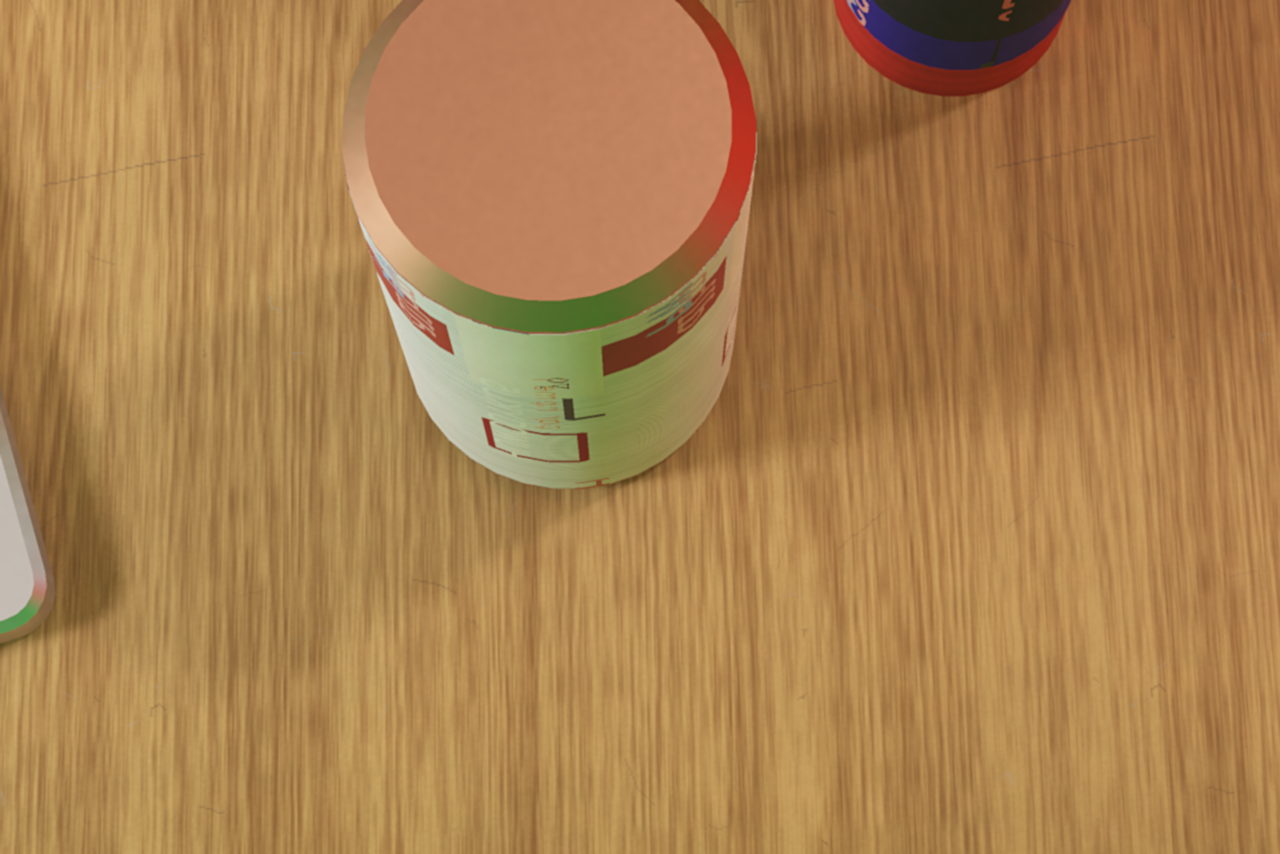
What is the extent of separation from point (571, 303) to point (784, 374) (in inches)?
5.09

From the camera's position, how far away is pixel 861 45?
0.544 metres

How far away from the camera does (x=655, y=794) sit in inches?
20.21

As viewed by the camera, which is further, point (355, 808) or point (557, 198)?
point (355, 808)

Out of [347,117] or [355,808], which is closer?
[347,117]

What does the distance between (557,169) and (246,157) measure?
0.147 m

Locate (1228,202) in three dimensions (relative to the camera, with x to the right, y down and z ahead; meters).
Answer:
(0.121, -0.046, 0.542)

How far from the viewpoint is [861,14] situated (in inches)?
20.92

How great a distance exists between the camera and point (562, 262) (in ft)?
1.350

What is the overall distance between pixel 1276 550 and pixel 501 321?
0.190 meters

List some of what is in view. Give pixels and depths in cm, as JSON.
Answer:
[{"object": "can", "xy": [556, 222], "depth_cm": 41.3}]

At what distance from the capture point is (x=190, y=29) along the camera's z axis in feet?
1.809

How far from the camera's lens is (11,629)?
1.677ft

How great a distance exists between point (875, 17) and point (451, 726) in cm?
16.3

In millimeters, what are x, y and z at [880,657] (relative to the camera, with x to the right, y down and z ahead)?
(47, 45, 520)

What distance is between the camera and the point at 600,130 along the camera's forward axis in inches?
16.40

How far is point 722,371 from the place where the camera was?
1.676 feet

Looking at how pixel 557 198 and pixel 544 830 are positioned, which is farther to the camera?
pixel 544 830
